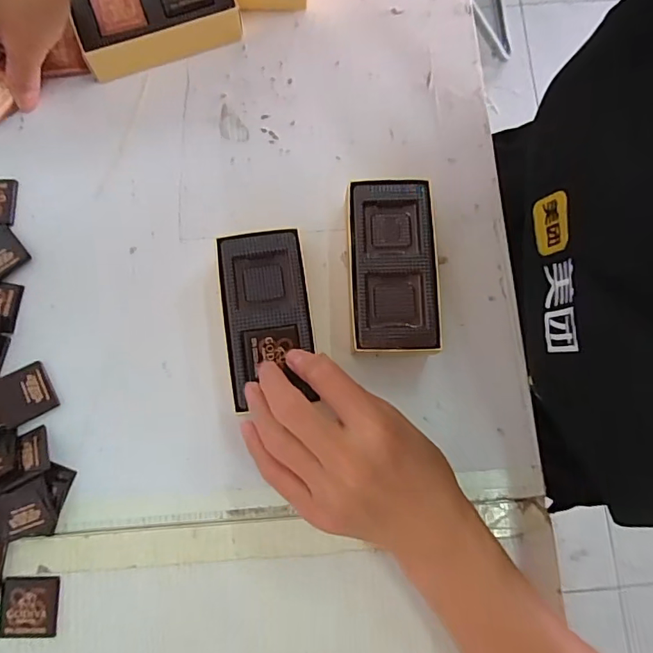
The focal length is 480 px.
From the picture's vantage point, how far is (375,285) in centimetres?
31.1

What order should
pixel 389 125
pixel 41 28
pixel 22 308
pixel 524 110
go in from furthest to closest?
pixel 524 110 > pixel 389 125 > pixel 22 308 > pixel 41 28

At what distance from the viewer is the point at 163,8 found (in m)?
0.33

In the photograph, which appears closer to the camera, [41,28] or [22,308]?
[41,28]

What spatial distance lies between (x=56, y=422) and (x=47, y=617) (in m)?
0.12

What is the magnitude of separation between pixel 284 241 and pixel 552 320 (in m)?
0.17

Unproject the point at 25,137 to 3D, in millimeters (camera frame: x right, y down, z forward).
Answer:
(-222, -139, 341)

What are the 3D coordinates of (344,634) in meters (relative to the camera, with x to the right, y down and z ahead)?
(0.011, 0.190, 0.302)

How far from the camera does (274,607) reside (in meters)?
0.30

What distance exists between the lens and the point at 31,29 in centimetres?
28.1

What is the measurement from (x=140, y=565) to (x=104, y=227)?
22.8 centimetres

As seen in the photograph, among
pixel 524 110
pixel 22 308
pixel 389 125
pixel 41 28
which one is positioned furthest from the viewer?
pixel 524 110

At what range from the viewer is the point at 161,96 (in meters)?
0.35

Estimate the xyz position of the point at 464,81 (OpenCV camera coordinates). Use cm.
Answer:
(10.4, -18.6, 37.0)

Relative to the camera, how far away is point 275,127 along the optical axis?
352mm

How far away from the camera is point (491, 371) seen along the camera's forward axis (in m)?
0.33

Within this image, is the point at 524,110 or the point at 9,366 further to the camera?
the point at 524,110

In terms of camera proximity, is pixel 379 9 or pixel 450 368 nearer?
pixel 450 368

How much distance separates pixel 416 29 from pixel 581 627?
0.99 metres

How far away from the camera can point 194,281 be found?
333mm

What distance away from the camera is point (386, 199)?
0.32m

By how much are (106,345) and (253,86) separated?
0.22m

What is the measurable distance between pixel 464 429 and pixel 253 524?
15.1 cm
